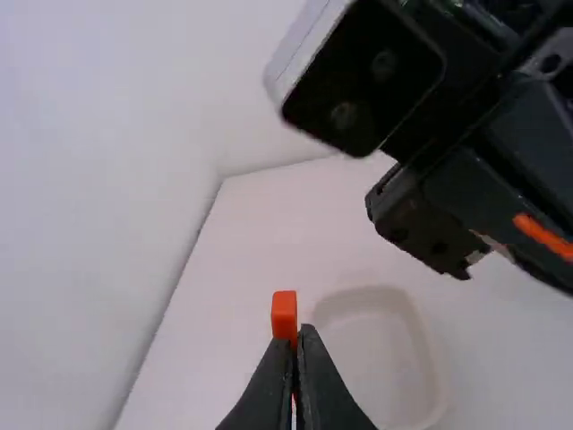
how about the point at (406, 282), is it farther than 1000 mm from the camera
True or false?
false
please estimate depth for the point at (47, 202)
417 mm
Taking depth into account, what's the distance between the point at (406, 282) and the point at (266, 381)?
477 mm
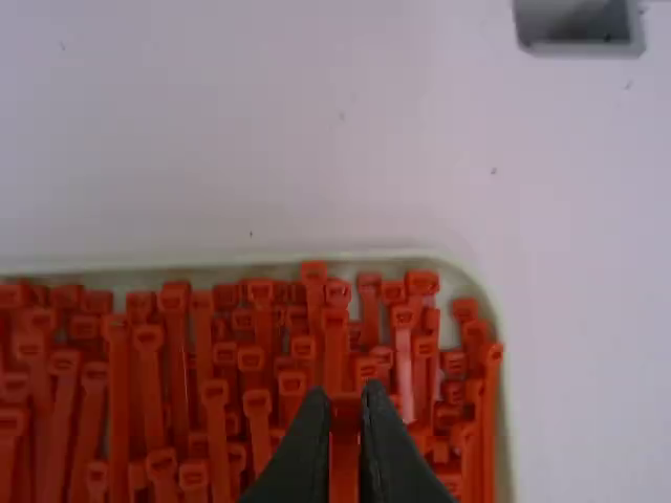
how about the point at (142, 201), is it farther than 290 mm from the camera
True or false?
false
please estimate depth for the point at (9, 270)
138 mm
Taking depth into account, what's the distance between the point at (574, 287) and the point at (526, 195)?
45 mm
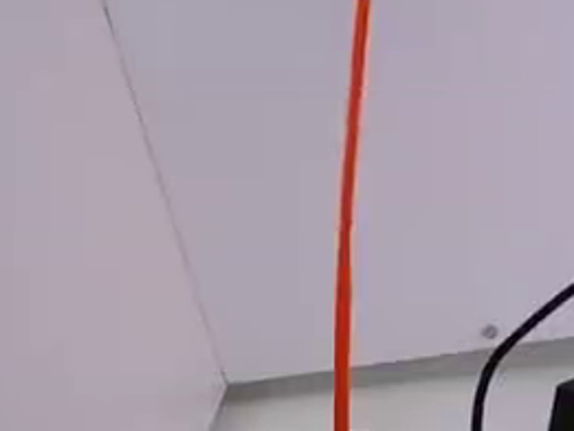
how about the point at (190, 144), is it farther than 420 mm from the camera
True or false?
true
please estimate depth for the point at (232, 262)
921 mm
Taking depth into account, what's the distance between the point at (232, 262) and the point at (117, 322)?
192 mm
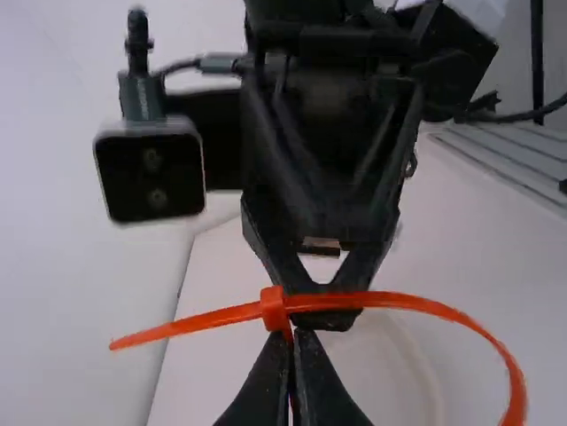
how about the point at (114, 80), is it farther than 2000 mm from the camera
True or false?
false
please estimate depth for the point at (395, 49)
134 mm
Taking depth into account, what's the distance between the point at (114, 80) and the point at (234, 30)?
291 mm
